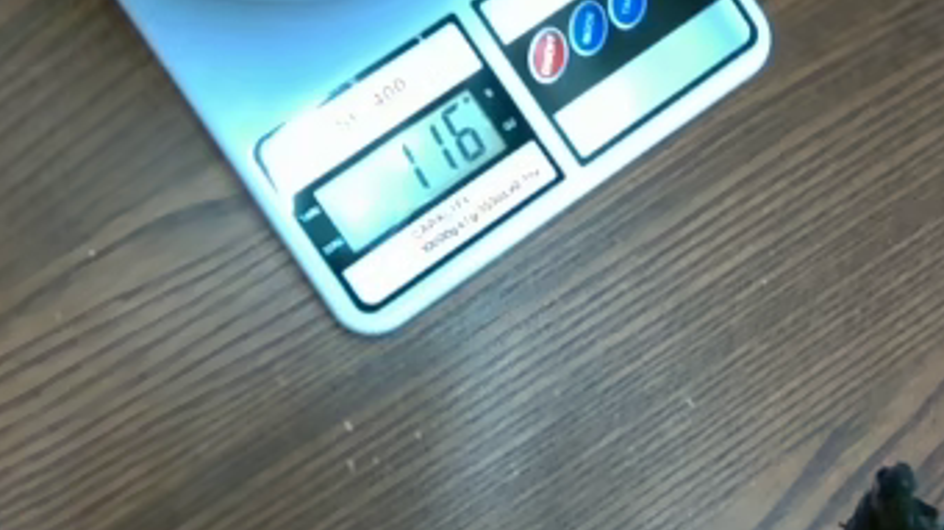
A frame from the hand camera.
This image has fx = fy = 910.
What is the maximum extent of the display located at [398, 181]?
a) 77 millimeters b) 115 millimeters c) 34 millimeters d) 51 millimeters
d
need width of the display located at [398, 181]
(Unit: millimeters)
20 millimeters.
